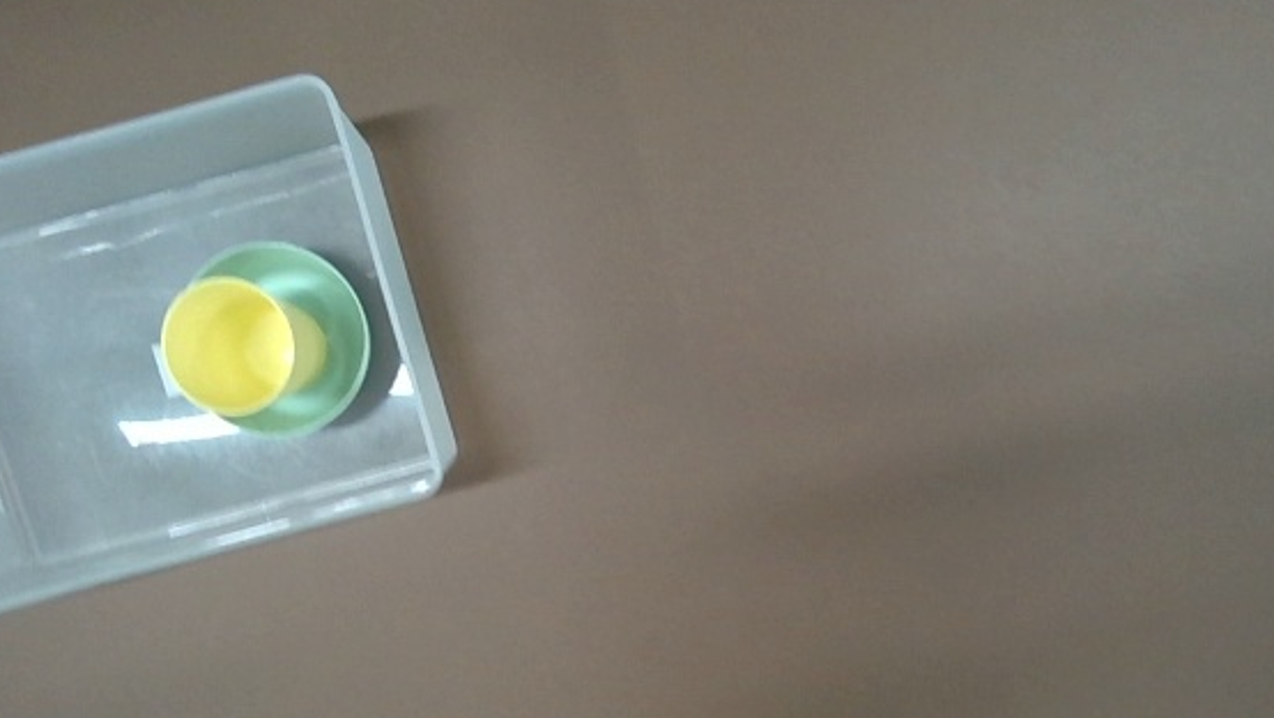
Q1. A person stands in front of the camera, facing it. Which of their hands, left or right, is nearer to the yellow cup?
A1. Right

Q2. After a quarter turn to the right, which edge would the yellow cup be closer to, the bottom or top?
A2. Top

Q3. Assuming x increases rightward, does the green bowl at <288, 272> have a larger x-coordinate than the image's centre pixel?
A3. No

